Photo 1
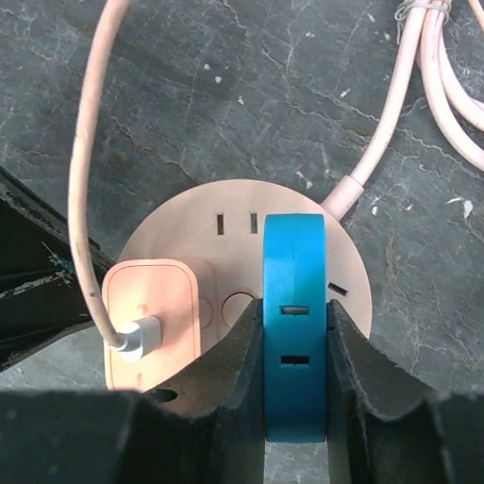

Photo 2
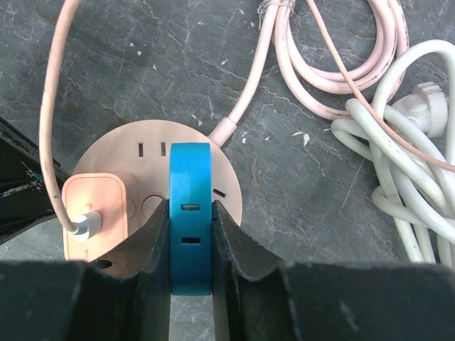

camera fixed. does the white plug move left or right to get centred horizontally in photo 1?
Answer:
right
